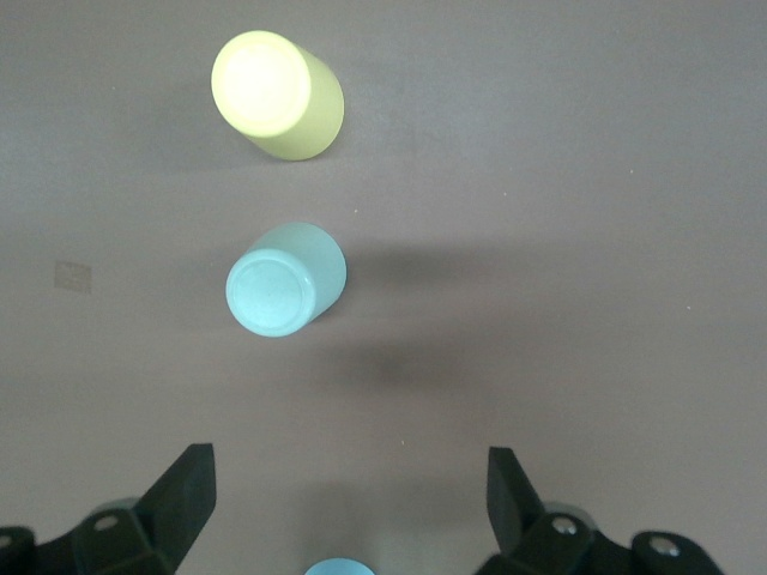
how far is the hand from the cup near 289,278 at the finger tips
0.141 meters
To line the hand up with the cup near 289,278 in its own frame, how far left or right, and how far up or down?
left 0.046 meters; up 0.053 meters
